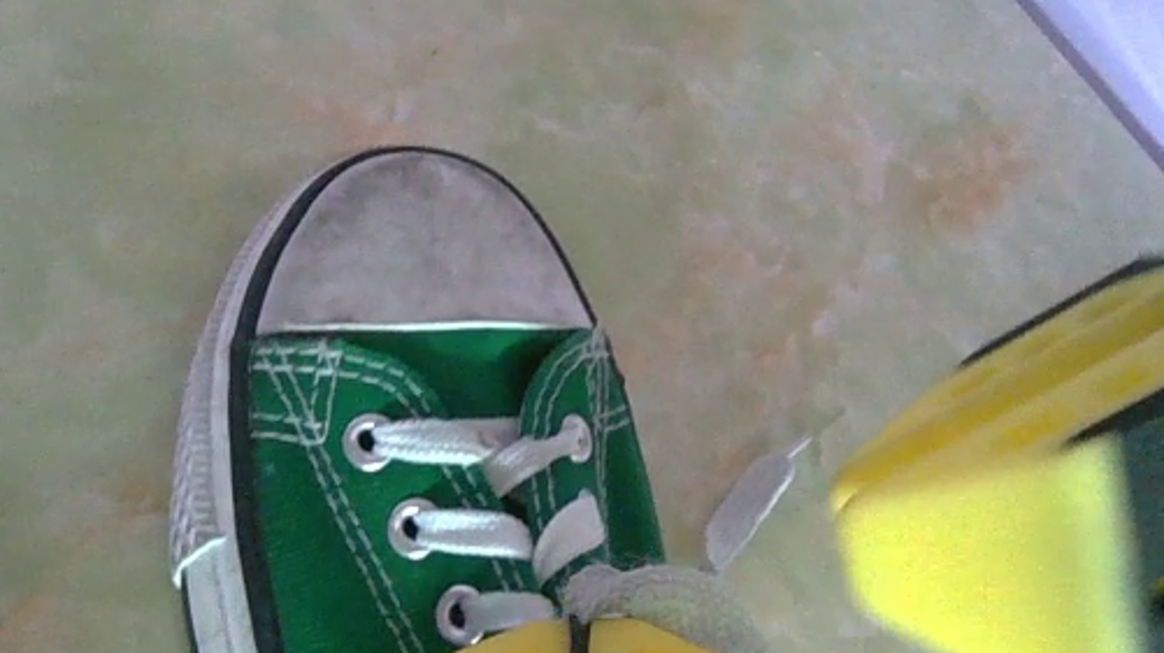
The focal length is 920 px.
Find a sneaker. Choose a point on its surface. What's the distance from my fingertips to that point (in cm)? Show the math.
Where the fingertips would meet: at (579, 615), depth ≈ 9.5 cm
Sneaker: at (407, 440), depth ≈ 15.9 cm
Forward = object depth − fingertip depth = 15.9 − 9.5 = 6.4 cm
Right of the fingertips ≈ -2.9 cm
Down from the fingertips ≈ -1.1 cm
Total distance = √(forward² + right² + down²) = √(6.4² + (-2.9)² + (-1.1)²) = 7.1 cm
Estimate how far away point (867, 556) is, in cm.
12.3
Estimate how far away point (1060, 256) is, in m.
0.422
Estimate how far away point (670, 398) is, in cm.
25.0
